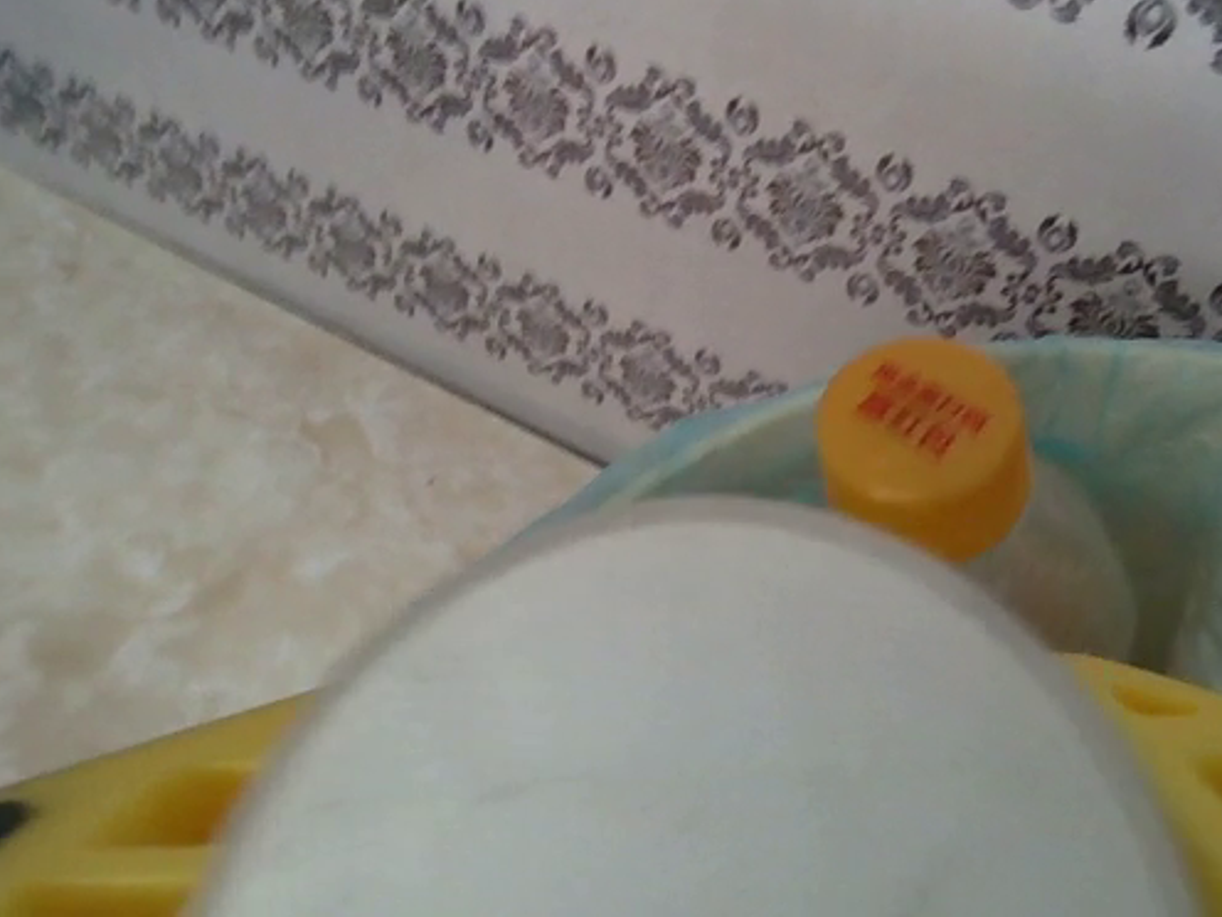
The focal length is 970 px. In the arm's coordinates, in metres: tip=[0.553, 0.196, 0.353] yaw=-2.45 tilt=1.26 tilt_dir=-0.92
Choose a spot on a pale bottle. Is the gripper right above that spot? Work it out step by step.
Pale bottle: at (700, 721)
Going straight down, the gripper lands: below the picture
Error right in the picture ≈ -0.007 m
Error up in the picture ≈ -0.018 m, ignoring height (the point only appears above the landing spot because of the viewpoint)
Picture right, in the arm's axes = (cos(yaw), sin(yaw)) = (cos(-2.45), sin(-2.45)) = (-0.770, -0.638)
Picture up, in the arm's axes = (-sin(yaw), cos(yaw)) = (0.638, -0.770)
Move = error right × picture right + error up × picture up = -0.007 × (-0.770, -0.638) + (-0.018) × (0.638, -0.770) = (-0.006, 0.018) m
Target = tip + move = (0.553, 0.196) + (-0.006, 0.018) = (0.547, 0.214) m
Distance to move = √((-0.006)² + 0.018²) = 0.019 m
Lined up (within 0.02 m)? 0.019 < 0.02, so yes
